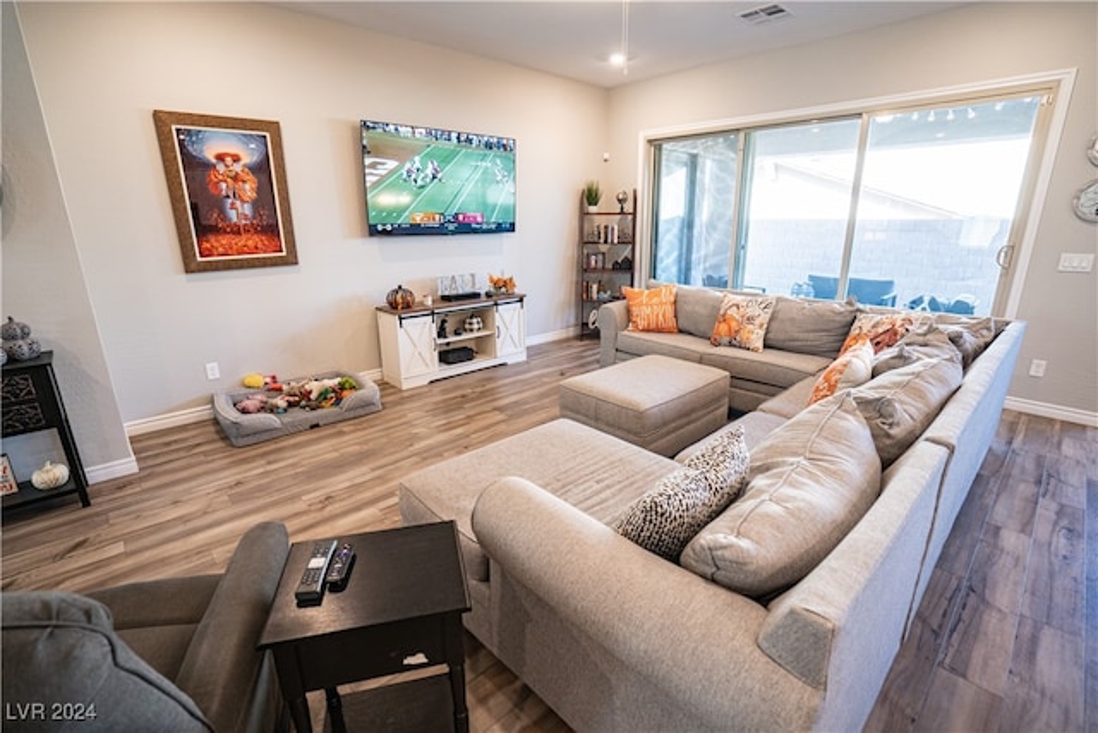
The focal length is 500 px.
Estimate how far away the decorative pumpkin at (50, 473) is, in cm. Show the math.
Edges: (31, 476), (69, 476)
Physical size across the line of sight ≈ 18.8 cm
Apparent size = 69 − 31 = 38 px
Distance from the camera = focal length × physical size ÷ apparent size = 500 × 18.8 ÷ 38 = 247.4 cm
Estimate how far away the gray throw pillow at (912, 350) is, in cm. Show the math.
Edges: (872, 365), (962, 354)
Physical size across the line of sight ≈ 36.8 cm
Apparent size = √((962 − 872)² + (365 − 354)²) = 91 px
Distance from the camera = focal length × physical size ÷ apparent size = 500 × 36.8 ÷ 91 = 202.2 cm
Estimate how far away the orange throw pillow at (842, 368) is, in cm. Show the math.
Edges: (808, 404), (874, 352)
Physical size across the line of sight ≈ 35.0 cm
Apparent size = √((874 − 808)² + (404 − 352)²) = 84 px
Distance from the camera = focal length × physical size ÷ apparent size = 500 × 35.0 ÷ 84 = 208.3 cm
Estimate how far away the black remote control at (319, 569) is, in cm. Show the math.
Edges: (325, 541), (305, 608)
Physical size across the line of sight ≈ 15.5 cm
Apparent size = √((325 − 305)² + (608 − 541)²) = 70 px
Distance from the camera = focal length × physical size ÷ apparent size = 500 × 15.5 ÷ 70 = 110.7 cm
